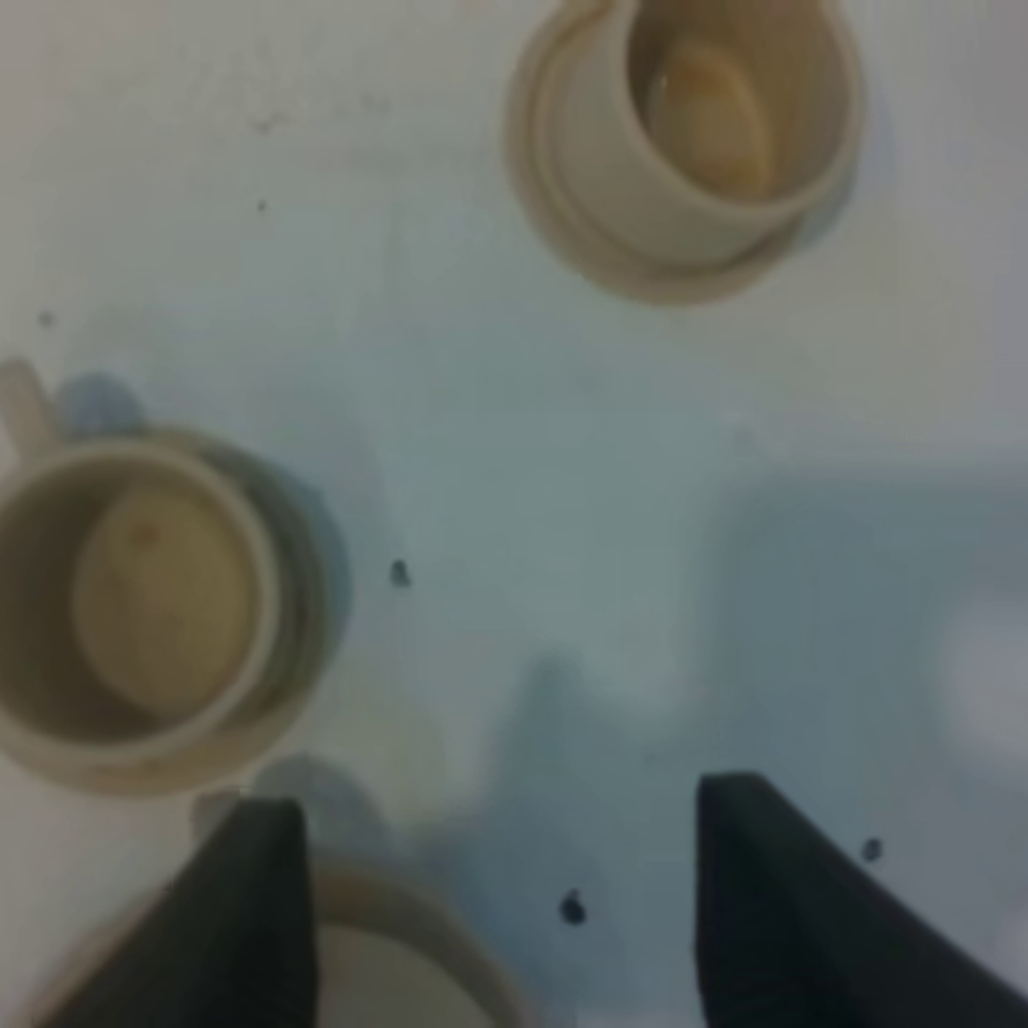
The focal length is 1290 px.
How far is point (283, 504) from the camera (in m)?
0.267
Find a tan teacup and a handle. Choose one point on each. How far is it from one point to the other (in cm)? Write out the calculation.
Tan teacup: pixel (118, 579), depth ≈ 25.4 cm
Handle: pixel (20, 397), depth ≈ 26.0 cm
Offset in the image plane ≈ 4.2 cm
Depth offset = 26.0 - 25.4 = 0.6 cm
Distance = sqrt(offset in the image plane^2 + depth offset^2) = sqrt(4.2^2 + 0.6^2) = 4.2 cm
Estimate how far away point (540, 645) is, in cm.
27.8
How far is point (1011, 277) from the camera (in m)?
0.321
